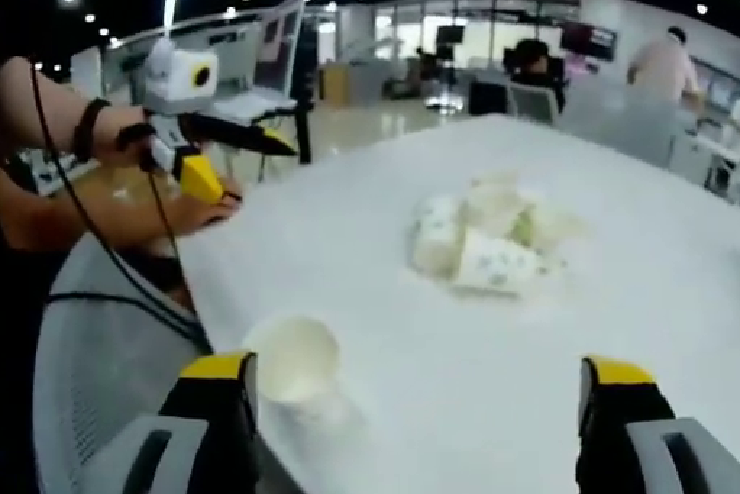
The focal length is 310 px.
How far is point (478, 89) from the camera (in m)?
4.144
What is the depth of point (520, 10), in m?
4.189
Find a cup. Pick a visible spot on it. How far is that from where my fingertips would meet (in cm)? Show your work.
Where the fingertips would meet: at (438, 348), depth ≈ 12.8 cm
Cup: at (497, 265), depth ≈ 31.1 cm
Ahead = object depth - fingertip depth = 31.1 - 12.8 = 18.3 cm
Right of the fingertips ≈ 7.6 cm
Down from the fingertips ≈ -1.1 cm
Distance = sqrt(ahead^2 + right^2 + down^2) = sqrt(18.3^2 + 7.6^2 + (-1.1)^2) = 19.8 cm
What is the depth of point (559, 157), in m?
0.788
